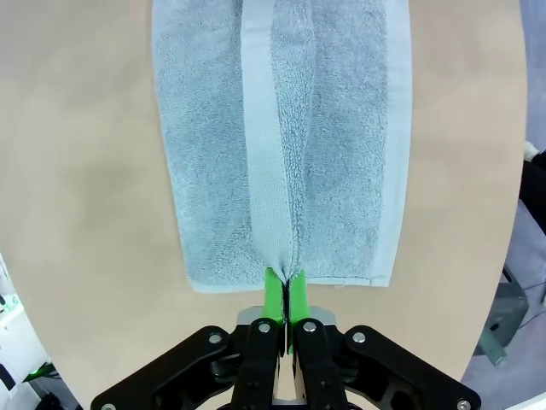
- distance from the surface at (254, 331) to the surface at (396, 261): 0.188 m.
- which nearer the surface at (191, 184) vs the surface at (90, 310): The surface at (191, 184).
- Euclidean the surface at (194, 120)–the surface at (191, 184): 0.052 m.
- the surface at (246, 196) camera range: 0.241 m.
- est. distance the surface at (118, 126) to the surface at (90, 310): 0.216 m.
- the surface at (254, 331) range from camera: 0.102 m.
